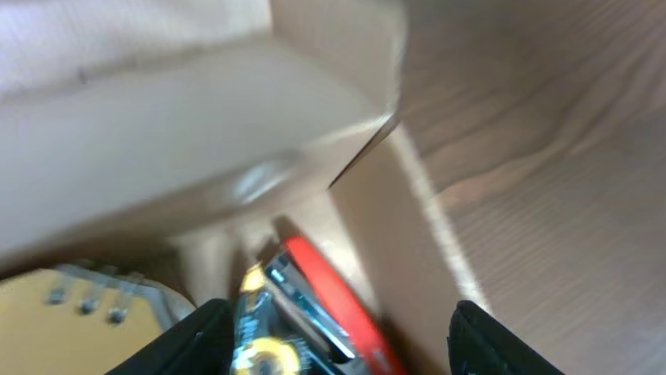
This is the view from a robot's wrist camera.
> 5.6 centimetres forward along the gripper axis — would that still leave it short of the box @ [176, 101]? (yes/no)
Yes
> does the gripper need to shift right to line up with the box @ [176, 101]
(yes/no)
No
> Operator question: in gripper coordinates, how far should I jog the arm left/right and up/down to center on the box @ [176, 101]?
Left: 7.0 centimetres, then up: 3.2 centimetres
